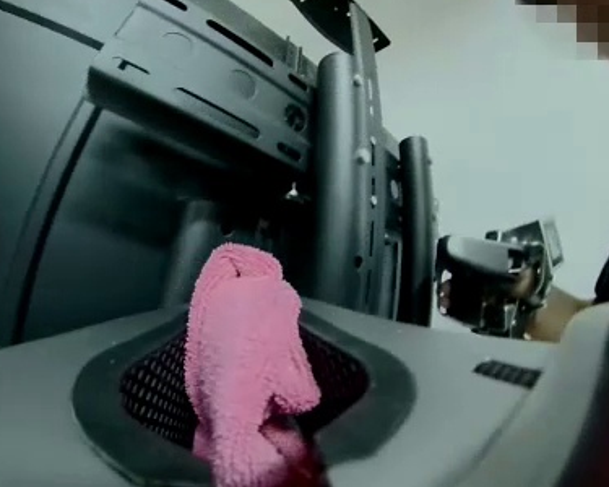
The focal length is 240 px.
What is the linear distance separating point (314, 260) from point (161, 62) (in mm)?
198

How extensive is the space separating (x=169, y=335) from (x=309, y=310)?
5.3cm

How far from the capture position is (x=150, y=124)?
14.9 centimetres

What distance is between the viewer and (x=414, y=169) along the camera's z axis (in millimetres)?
371

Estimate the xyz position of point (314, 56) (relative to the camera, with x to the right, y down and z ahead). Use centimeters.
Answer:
(15.6, -145.5, 160.6)

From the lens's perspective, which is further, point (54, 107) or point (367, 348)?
point (54, 107)

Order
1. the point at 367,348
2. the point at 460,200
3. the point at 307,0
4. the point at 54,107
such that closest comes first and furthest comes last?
the point at 367,348
the point at 54,107
the point at 307,0
the point at 460,200

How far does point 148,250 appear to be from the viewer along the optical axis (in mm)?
205

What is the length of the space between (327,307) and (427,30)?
4.716ft

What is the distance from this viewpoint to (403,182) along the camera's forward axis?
38.2cm

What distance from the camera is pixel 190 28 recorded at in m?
0.14

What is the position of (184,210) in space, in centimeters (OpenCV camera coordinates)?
(-11.8, -3.0, 22.2)

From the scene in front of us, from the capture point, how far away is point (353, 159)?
0.695 ft

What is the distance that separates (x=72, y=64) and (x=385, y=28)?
1.57 meters

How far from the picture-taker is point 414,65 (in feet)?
3.15

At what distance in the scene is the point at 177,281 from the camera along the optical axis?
0.697 ft

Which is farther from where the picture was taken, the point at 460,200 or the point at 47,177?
the point at 460,200

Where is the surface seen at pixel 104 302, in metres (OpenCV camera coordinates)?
(-0.172, 0.064, 0.176)

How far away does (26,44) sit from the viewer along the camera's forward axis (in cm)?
8.5

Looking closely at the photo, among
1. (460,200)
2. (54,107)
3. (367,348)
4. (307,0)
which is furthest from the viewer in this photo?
(460,200)

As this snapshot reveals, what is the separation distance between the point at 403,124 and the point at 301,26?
1131 mm

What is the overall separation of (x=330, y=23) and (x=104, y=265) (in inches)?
25.53

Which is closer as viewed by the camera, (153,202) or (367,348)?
(367,348)
